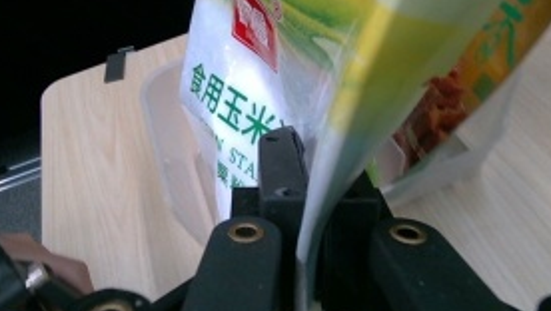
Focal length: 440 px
Q1. Need the closer of the point at column 550, row 156 and the point at column 46, row 276 to the camera.
A1. Should be the point at column 46, row 276.

Q2. Distance of the point at column 12, row 162 from the lens (centimetres)?
A2. It's about 127 centimetres away.

Q3. Compute the depth of the point at column 224, row 258 in camera coordinates. (Unit: centimetres)
A3. Its depth is about 7 centimetres.

